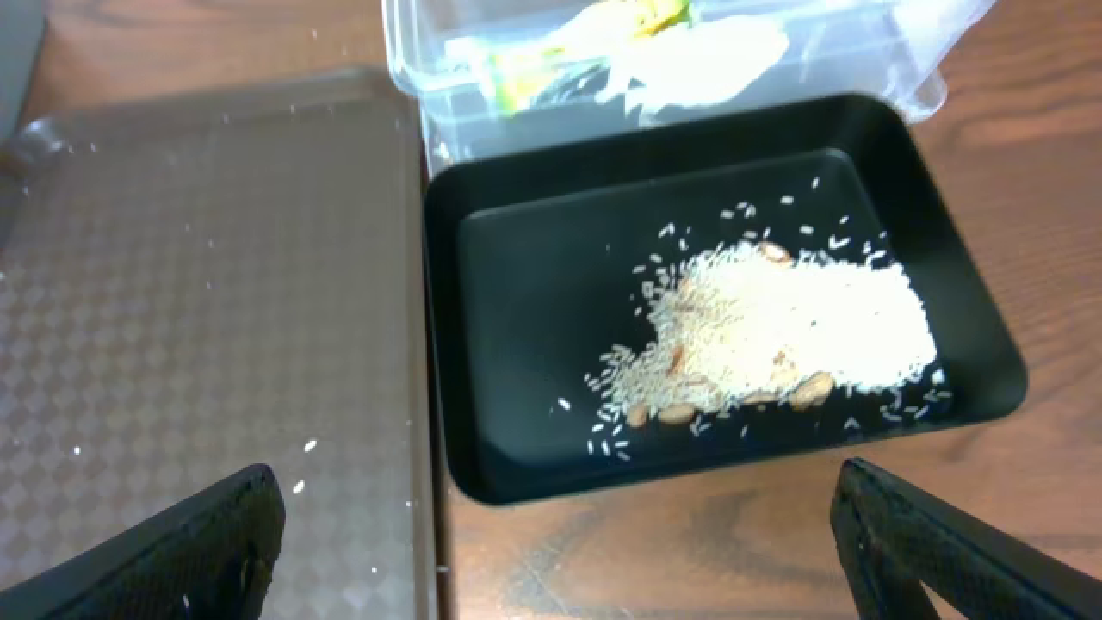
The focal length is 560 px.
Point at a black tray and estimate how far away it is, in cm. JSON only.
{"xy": [544, 217], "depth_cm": 34.3}
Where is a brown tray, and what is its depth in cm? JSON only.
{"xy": [212, 319], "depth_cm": 33.6}
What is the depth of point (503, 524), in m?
0.285
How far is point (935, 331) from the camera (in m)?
0.298
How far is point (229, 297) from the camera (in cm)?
34.1
